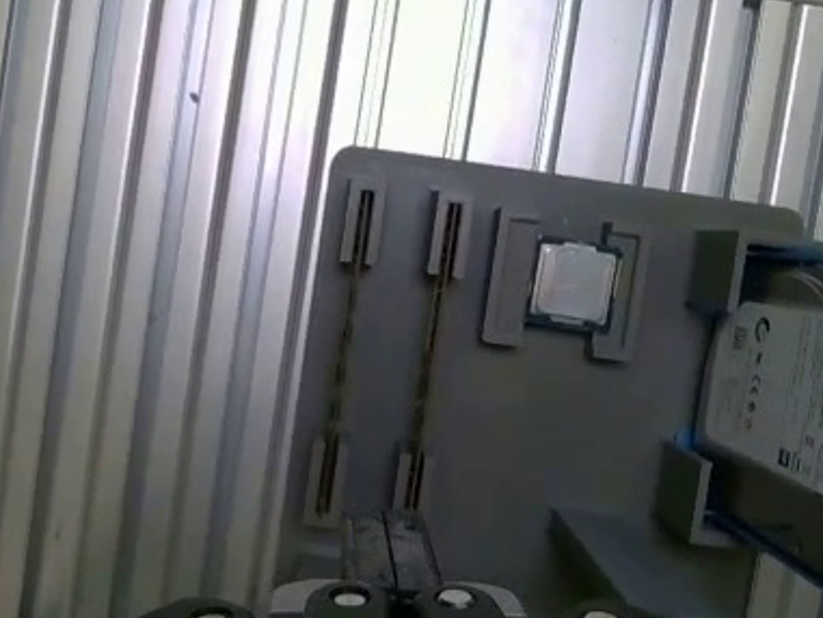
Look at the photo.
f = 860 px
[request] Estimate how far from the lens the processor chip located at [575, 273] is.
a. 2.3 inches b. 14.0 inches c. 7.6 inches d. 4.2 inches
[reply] b.
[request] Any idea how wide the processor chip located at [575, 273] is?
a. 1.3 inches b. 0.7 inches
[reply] a.
